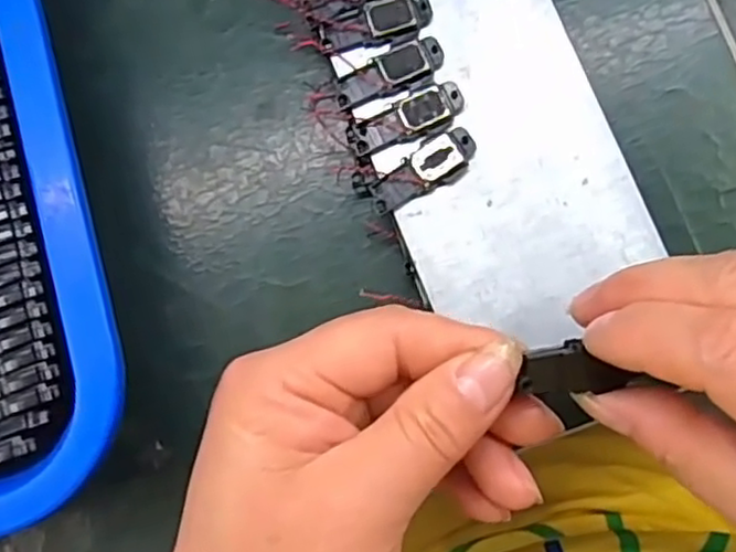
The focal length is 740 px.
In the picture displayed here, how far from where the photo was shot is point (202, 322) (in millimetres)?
267

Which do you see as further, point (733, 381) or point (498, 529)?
point (498, 529)

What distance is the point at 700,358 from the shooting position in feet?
0.515

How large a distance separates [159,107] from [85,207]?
64 millimetres

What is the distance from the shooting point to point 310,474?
17.5cm

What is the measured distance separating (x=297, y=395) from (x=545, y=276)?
0.102 metres

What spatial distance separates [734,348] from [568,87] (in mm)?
128

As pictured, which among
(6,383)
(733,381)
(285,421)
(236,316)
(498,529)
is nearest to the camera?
(733,381)

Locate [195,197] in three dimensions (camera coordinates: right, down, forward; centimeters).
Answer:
(-6.2, -2.8, 27.1)

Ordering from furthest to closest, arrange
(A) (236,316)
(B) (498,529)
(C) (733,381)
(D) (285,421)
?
(B) (498,529) > (A) (236,316) > (D) (285,421) > (C) (733,381)

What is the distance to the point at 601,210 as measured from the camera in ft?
0.805

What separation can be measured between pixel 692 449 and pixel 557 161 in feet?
0.353

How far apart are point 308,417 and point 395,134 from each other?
0.111 metres

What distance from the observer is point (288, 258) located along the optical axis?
0.267 meters

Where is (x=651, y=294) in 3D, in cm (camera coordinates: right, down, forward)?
(7.0, 0.4, 17.9)

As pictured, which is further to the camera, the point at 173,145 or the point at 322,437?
the point at 173,145

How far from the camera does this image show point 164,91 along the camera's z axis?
280 millimetres

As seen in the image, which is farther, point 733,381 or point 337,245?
point 337,245

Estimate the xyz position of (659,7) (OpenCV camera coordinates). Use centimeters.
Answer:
(10.8, -9.9, 26.9)

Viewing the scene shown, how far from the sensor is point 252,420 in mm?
180

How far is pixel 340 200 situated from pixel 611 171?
0.312 ft

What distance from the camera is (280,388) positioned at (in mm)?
183

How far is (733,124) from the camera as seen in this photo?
261 mm
